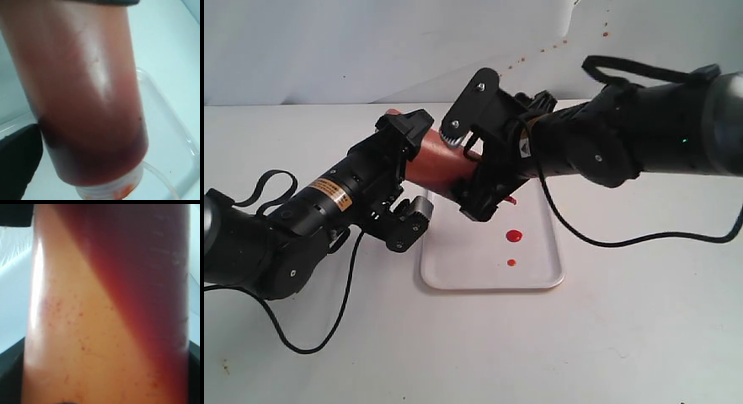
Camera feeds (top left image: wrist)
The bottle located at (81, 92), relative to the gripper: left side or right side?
left
